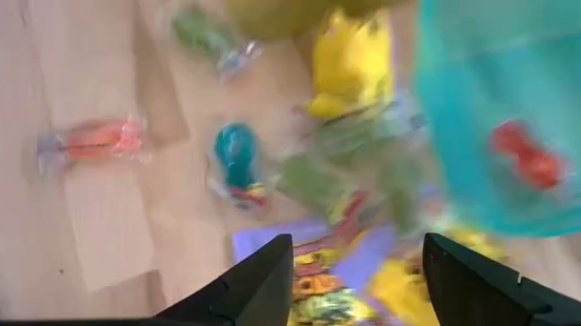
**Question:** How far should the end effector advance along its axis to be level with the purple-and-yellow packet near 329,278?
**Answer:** about 59 mm

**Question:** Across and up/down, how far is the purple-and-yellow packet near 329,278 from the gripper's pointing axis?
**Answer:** 11 mm left; 53 mm down

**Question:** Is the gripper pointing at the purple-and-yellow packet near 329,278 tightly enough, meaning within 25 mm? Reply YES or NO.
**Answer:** NO

